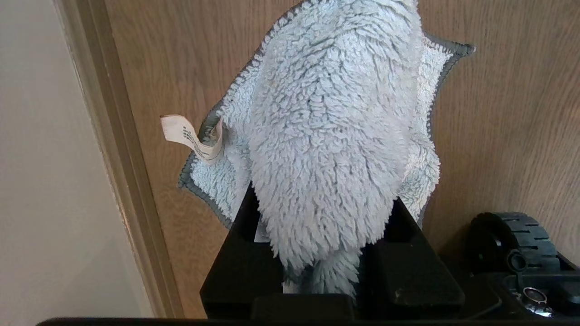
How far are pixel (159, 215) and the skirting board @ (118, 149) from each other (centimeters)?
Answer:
16.2 cm
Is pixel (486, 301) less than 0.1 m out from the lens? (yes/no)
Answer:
No
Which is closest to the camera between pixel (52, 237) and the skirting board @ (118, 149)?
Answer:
Pixel (52, 237)
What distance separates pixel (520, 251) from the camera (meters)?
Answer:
0.399 m
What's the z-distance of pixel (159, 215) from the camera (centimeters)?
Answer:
54.1 cm
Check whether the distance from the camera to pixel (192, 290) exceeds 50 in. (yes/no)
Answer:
No
